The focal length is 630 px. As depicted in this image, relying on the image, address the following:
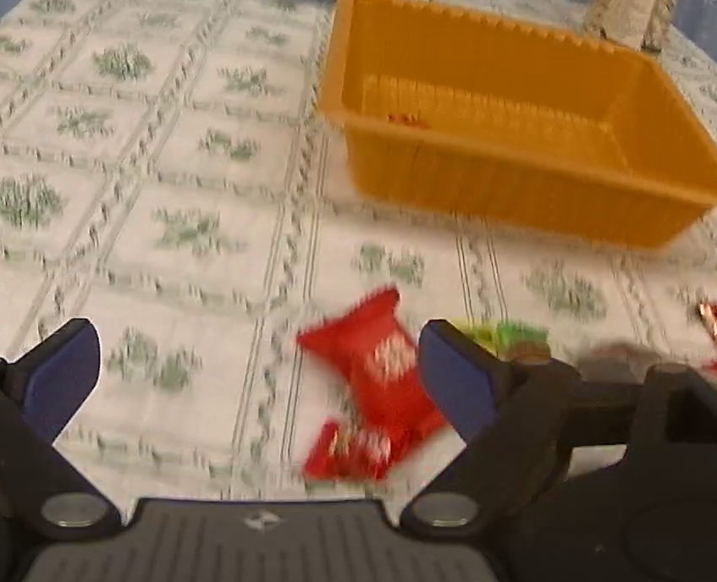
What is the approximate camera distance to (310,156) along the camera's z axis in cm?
39.2

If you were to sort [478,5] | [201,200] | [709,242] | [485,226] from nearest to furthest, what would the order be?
[201,200]
[485,226]
[709,242]
[478,5]

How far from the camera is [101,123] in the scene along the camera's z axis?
376mm

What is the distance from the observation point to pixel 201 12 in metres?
0.520

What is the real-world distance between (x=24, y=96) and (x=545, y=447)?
422mm

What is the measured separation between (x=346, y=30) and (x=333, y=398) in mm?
247

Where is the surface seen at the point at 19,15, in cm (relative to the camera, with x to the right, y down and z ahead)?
(-29.9, -23.8, 46.2)

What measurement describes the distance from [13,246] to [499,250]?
0.265 metres

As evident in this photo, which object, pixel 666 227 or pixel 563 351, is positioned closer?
pixel 563 351

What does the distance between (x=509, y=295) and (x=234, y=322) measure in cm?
14.6

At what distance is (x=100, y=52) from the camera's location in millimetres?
436

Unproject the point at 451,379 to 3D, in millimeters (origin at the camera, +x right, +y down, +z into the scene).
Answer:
(19, 18, 125)

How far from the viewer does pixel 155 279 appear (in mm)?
290

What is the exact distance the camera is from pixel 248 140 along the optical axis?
39.2 cm

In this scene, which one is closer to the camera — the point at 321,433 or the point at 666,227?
the point at 321,433

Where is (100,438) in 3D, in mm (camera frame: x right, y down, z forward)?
(-97, 60, 226)

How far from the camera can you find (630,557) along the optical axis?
57 millimetres

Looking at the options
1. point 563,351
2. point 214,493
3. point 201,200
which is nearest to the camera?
point 214,493

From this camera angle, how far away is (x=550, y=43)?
1.531 feet

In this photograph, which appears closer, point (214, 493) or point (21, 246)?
point (214, 493)

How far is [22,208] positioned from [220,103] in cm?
16.8

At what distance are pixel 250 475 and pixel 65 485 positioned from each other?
174mm

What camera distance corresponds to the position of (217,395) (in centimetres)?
25.4
